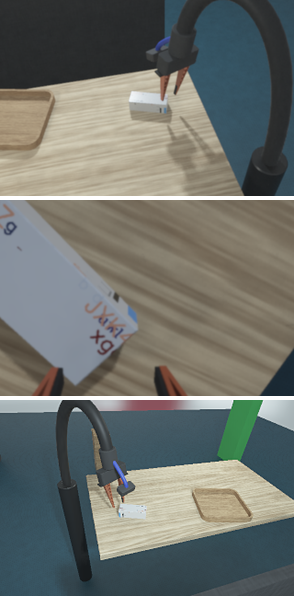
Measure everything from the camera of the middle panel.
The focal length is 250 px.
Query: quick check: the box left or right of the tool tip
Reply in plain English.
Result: The lateral correction needed for the box is to the left.
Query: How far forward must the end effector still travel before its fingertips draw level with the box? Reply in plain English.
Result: Projected onto the approach axis, the distance from the fingertips to the box comes to 2.0 centimeters.
